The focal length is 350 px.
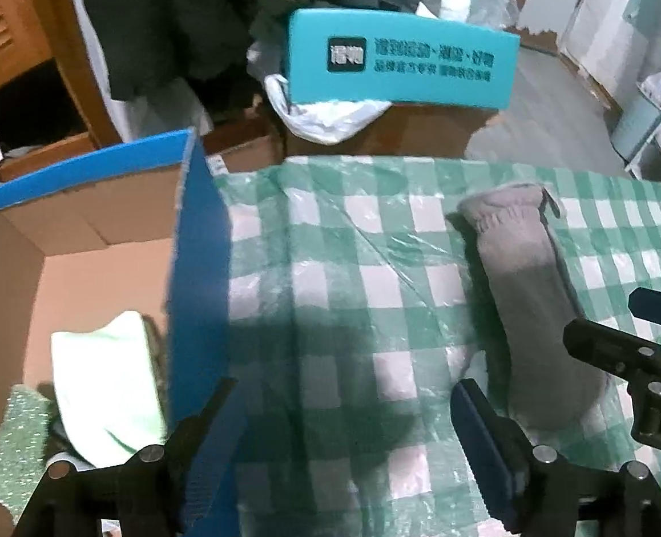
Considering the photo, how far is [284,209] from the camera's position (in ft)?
0.930

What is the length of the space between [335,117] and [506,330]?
13.93 inches

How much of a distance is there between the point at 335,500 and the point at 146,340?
0.164m

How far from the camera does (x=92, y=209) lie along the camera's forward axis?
235 mm

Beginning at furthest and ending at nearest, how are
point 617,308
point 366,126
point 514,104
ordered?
point 514,104
point 366,126
point 617,308

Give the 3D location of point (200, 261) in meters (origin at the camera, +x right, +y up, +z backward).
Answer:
(-0.075, 0.005, -0.192)

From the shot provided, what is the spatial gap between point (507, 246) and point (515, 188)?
50 mm

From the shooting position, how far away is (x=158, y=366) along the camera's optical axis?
0.232 metres

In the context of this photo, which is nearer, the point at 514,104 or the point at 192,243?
the point at 192,243

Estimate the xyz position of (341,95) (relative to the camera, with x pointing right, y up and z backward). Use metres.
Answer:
(0.012, 0.241, -0.443)

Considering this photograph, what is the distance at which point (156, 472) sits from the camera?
6.4 centimetres

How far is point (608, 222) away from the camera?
31.5 centimetres

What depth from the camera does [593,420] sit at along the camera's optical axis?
8.76 inches

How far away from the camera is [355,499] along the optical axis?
0.619 ft

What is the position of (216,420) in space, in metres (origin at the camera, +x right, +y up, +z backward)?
(-0.033, -0.042, -0.089)

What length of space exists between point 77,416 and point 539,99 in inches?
60.00

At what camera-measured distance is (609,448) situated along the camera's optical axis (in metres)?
0.206

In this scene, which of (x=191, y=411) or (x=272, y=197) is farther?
(x=272, y=197)

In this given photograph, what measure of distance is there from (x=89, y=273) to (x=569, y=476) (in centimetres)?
35.8

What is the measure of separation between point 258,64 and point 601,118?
1438mm

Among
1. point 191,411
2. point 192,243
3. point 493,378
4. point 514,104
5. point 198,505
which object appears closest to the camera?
point 198,505

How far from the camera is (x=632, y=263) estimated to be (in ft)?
0.972

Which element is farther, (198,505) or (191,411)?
(191,411)
